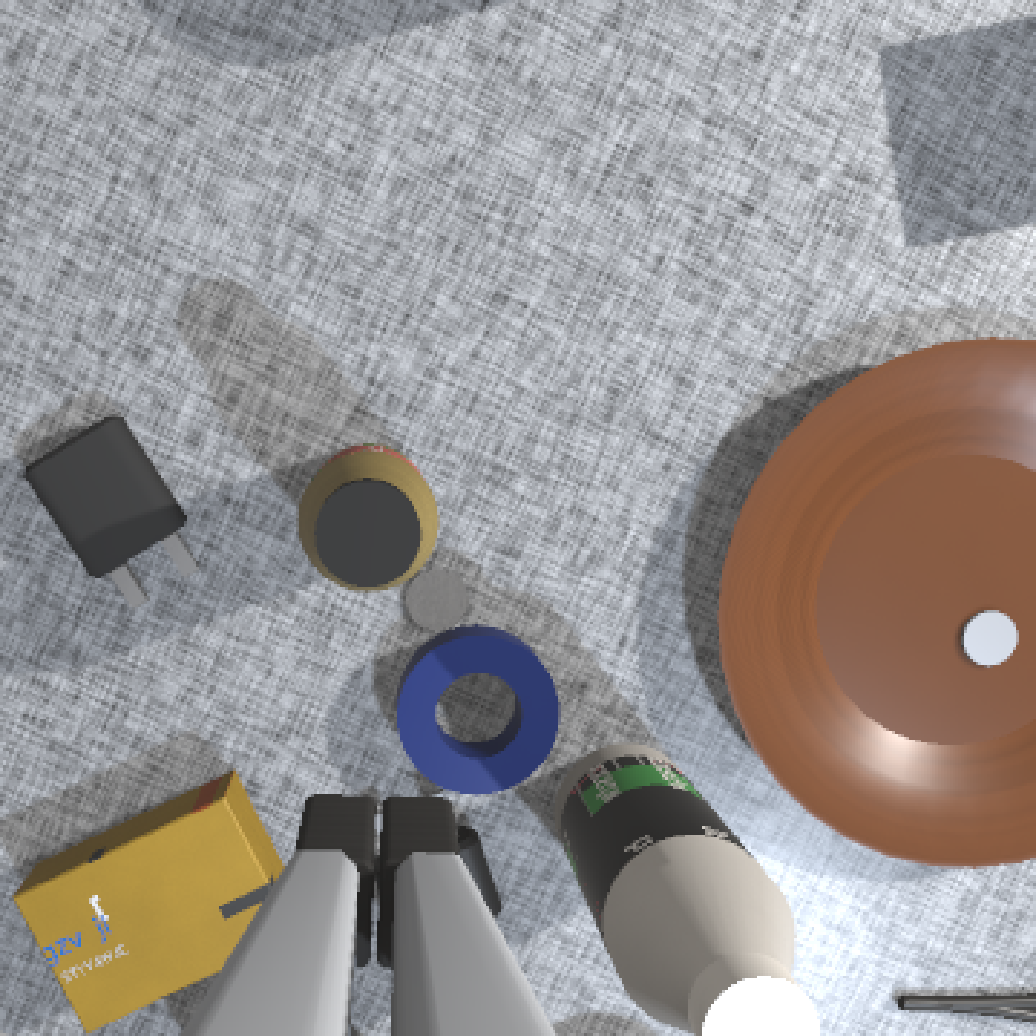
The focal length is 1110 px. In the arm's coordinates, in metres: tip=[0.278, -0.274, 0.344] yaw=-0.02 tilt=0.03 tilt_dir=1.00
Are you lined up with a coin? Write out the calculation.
Coin: pixel (435, 600)
Spot straight below the gripper: (374, 564)
Error right in the image ~ 0.024 m
Error up in the image ~ -0.012 m
Image right, in the arm's axes = (cos(yaw), sin(yaw)) = (cos(-0.02), sin(-0.02)) = (1.000, -0.020)
Image up, in the arm's axes = (-sin(yaw), cos(yaw)) = (0.020, 1.000)
Move = error right * image right + error up * image up = 0.024 * (1.000, -0.020) + (-0.012) * (0.020, 1.000) = (0.024, -0.012) m
Goal = tip + move = (0.278, -0.274) + (0.024, -0.012) = (0.302, -0.286) m
Length of the move = sqrt(0.024**2 + (-0.012)**2) = 0.027 m
Lined up (within 0.02 m)? 0.027 >= 0.02, so no
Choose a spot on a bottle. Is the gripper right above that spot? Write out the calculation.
Bottle: pixel (366, 519)
Spot straight below the gripper: (374, 564)
Error right in the image ~ -0.003 m
Error up in the image ~ 0.028 m
Image right, in the arm's axes = (cos(yaw), sin(yaw)) = (cos(-0.02), sin(-0.02)) = (1.000, -0.020)
Image up, in the arm's axes = (-sin(yaw), cos(yaw)) = (0.020, 1.000)
Move = error right * image right + error up * image up = -0.003 * (1.000, -0.020) + 0.028 * (0.020, 1.000) = (-0.002, 0.028) m
Goal = tip + move = (0.278, -0.274) + (-0.002, 0.028) = (0.276, -0.246) m
Length of the move = sqrt((-0.002)**2 + 0.028**2) = 0.028 m
Lined up (within 0.02 m)? 0.028 >= 0.02, so no
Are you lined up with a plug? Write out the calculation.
Plug: pixel (110, 505)
Spot straight below the gripper: (374, 564)
Error right in the image ~ -0.093 m
Error up in the image ~ 0.021 m
Image right, in the arm's axes = (cos(yaw), sin(yaw)) = (cos(-0.02), sin(-0.02)) = (1.000, -0.020)
Image up, in the arm's axes = (-sin(yaw), cos(yaw)) = (0.020, 1.000)
Move = error right * image right + error up * image up = -0.093 * (1.000, -0.020) + 0.021 * (0.020, 1.000) = (-0.093, 0.023) m
Goal = tip + move = (0.278, -0.274) + (-0.093, 0.023) = (0.185, -0.251) m
Length of the move = sqrt((-0.093)**2 + 0.023**2) = 0.096 m
Lined up (within 0.02 m)? 0.096 >= 0.02, so no
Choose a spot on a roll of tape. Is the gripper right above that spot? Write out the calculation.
Roll of tape: pixel (487, 755)
Spot straight below the gripper: (374, 564)
Error right in the image ~ 0.044 m
Error up in the image ~ -0.067 m
Image right, in the arm's axes = (cos(yaw), sin(yaw)) = (cos(-0.02), sin(-0.02)) = (1.000, -0.020)
Image up, in the arm's axes = (-sin(yaw), cos(yaw)) = (0.020, 1.000)
Move = error right * image right + error up * image up = 0.044 * (1.000, -0.020) + (-0.067) * (0.020, 1.000) = (0.043, -0.068) m
Goal = tip + move = (0.278, -0.274) + (0.043, -0.068) = (0.321, -0.342) m
Length of the move = sqrt(0.043**2 + (-0.068)**2) = 0.080 m
Lined up (within 0.02 m)? 0.080 >= 0.02, so no
